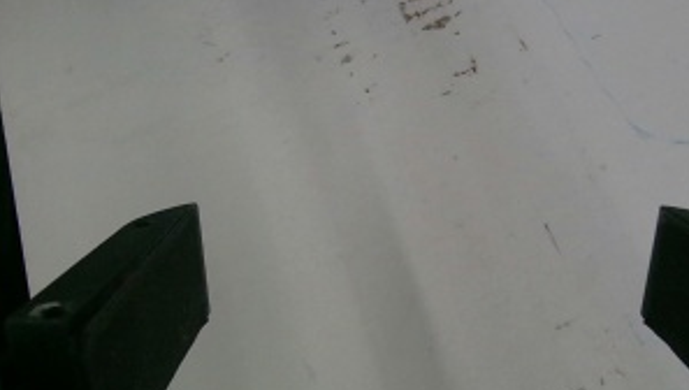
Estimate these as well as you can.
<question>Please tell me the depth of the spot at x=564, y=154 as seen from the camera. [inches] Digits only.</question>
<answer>9.5</answer>
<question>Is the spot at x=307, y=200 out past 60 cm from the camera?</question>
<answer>No</answer>
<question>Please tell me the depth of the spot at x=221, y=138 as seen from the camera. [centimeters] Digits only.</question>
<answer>26.4</answer>
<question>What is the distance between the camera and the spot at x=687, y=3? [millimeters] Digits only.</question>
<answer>264</answer>
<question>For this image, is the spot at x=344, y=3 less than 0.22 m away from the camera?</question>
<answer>No</answer>
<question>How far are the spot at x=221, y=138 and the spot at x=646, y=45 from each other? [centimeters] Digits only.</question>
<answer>22.9</answer>
